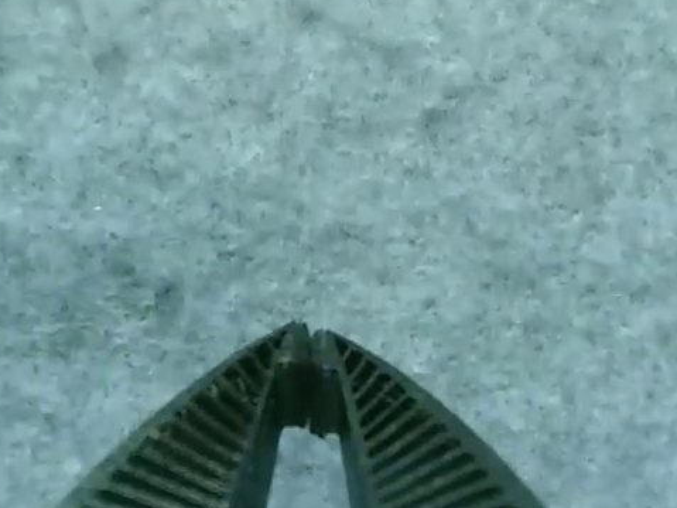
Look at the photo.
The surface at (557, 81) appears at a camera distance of 14.7 cm.
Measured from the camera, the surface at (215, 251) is 14.4 cm away.
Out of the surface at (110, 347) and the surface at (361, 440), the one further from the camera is the surface at (110, 347).
